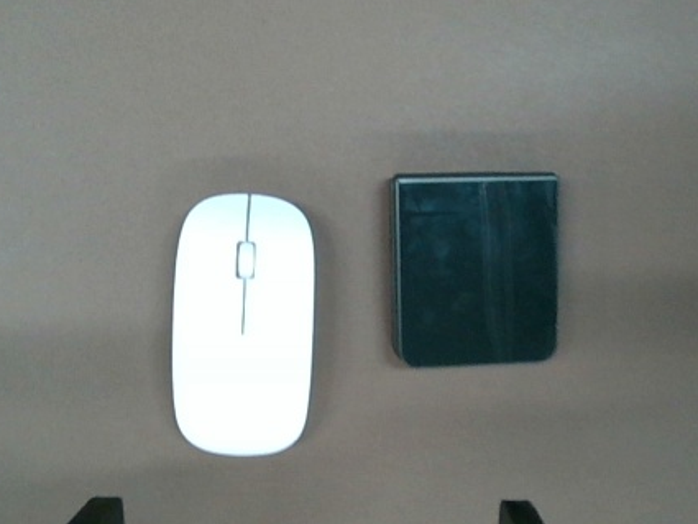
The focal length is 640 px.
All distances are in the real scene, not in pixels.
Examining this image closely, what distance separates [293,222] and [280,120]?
4.8 centimetres

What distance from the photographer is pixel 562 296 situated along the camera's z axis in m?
0.292

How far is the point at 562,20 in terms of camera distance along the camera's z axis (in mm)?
287

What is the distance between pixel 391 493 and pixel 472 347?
3.11 inches

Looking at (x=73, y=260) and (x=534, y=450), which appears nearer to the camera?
(x=73, y=260)

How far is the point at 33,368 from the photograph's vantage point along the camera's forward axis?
27.4cm

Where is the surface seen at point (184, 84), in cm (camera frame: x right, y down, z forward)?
(-7.0, -7.5, 27.4)

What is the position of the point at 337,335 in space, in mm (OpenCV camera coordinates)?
(-5, 33, 284)

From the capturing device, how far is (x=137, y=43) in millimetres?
272

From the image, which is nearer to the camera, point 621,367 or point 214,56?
point 214,56

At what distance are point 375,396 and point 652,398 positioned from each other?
0.133 metres

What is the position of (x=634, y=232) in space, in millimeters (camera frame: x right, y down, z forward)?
(132, -13, 294)

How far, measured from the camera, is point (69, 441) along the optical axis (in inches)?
10.87

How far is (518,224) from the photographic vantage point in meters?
0.275

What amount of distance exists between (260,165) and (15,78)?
0.351 feet

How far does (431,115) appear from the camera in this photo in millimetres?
284

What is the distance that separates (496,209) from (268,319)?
0.107 m

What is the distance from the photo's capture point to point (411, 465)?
28.9cm

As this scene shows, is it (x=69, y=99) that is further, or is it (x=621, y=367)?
(x=621, y=367)

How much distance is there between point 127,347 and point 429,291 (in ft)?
0.439

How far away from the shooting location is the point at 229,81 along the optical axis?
276mm
